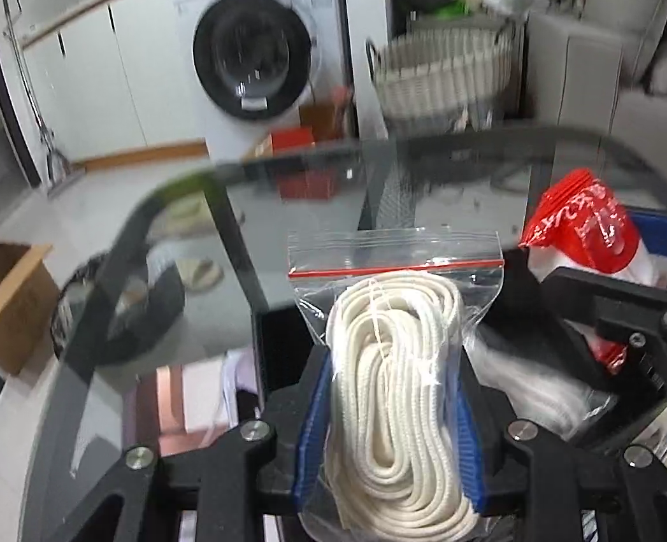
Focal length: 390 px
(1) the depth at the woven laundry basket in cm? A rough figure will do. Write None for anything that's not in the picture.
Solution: 88
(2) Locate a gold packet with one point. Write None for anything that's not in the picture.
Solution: None
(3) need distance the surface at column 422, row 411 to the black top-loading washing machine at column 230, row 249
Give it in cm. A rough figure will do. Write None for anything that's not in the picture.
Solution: None
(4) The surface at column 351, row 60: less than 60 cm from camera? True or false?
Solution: False.
